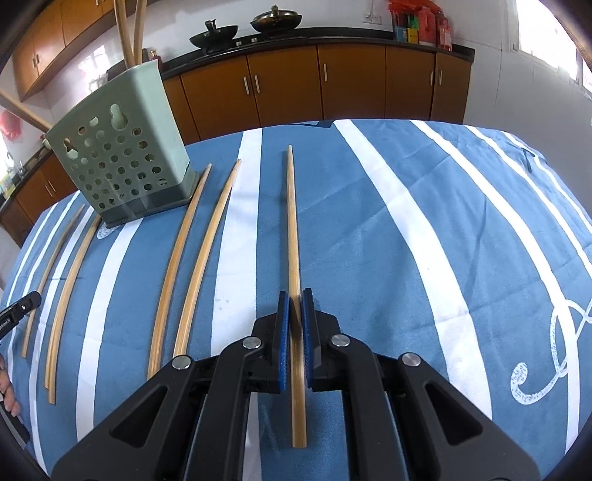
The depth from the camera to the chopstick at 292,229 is 16 centimetres.
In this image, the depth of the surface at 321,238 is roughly 16 centimetres.
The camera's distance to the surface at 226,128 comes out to 119 centimetres.
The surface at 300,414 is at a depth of 9 centimetres.
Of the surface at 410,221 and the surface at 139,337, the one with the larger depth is the surface at 410,221.
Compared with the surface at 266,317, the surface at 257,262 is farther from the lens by 5 centimetres.
